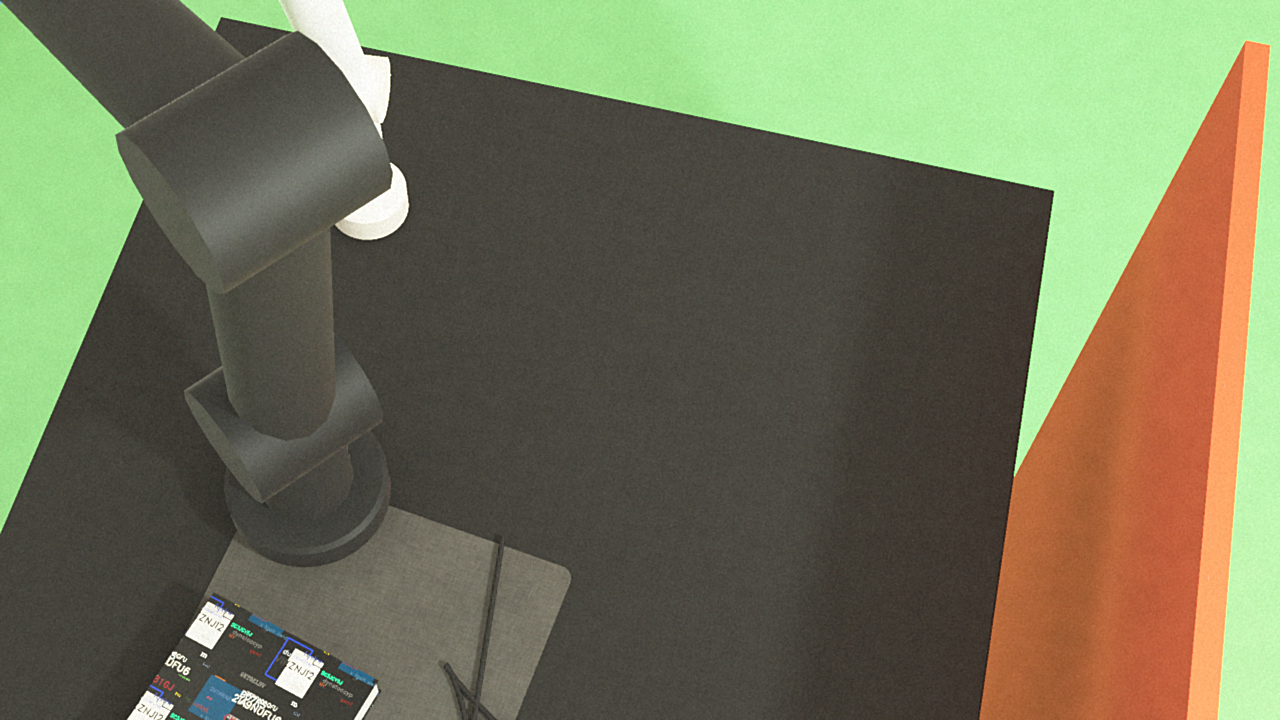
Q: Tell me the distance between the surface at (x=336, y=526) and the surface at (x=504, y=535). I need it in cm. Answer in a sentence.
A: The Euclidean distance from the surface at (x=336, y=526) to the surface at (x=504, y=535) measures 14 cm.
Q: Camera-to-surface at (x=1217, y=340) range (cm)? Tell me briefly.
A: The surface at (x=1217, y=340) sits 135 cm from the camera.
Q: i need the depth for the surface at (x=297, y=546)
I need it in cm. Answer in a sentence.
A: The estimated depth of the surface at (x=297, y=546) from the camera is 145 cm.
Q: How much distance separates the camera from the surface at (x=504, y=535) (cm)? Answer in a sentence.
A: From the viewpoint of this photo, the surface at (x=504, y=535) is 150 cm away.
